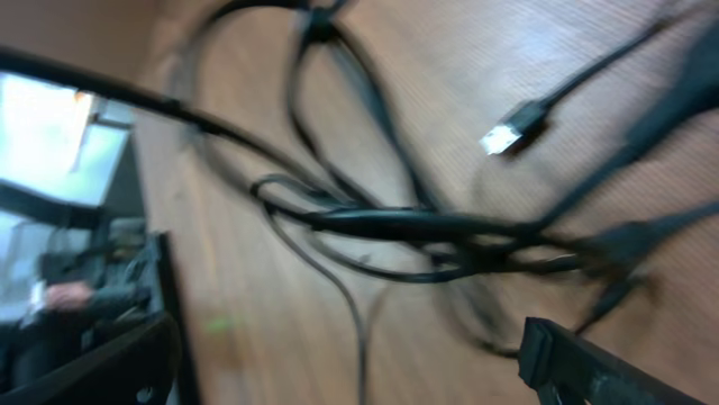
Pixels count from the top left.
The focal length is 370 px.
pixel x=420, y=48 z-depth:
22.9 cm
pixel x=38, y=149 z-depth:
220.1 cm
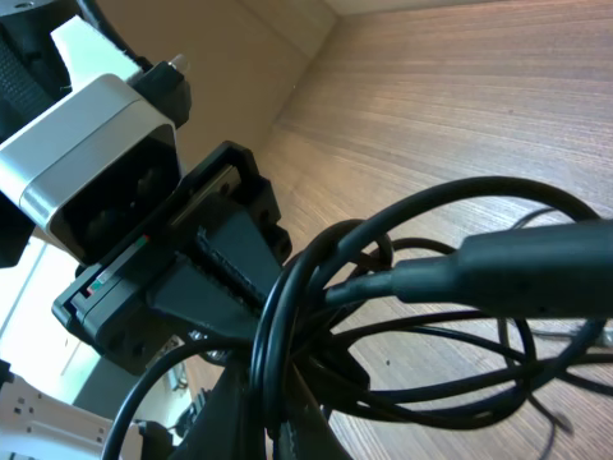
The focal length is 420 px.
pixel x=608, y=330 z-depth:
33.4 cm
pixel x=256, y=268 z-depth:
14.6 cm
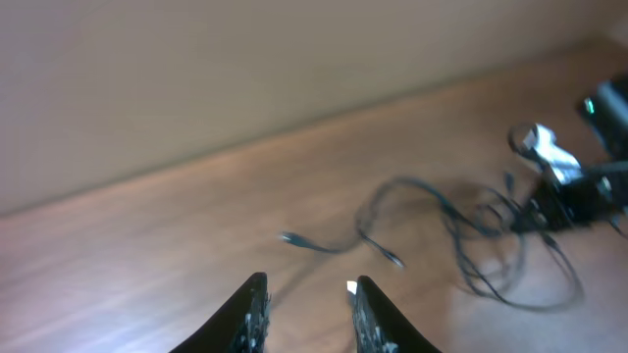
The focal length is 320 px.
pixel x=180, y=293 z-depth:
43.9 cm
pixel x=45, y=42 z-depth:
32.2 cm
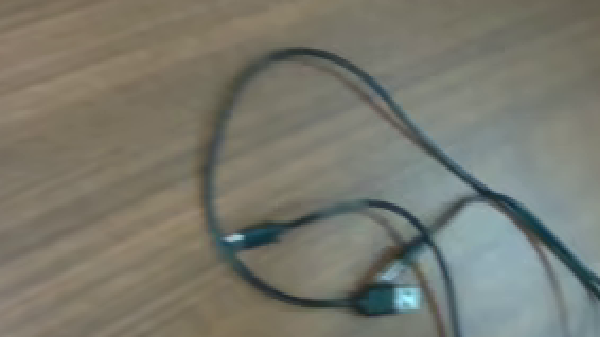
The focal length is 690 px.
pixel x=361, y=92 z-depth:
36.6 cm
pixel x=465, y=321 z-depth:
35.0 cm
